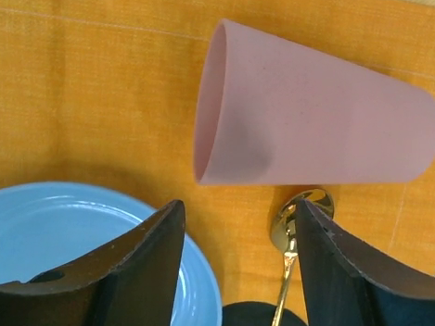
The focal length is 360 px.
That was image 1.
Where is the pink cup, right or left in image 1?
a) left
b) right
b)
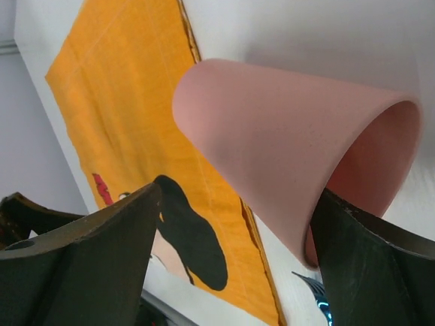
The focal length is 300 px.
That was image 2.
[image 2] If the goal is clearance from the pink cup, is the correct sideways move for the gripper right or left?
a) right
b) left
b)
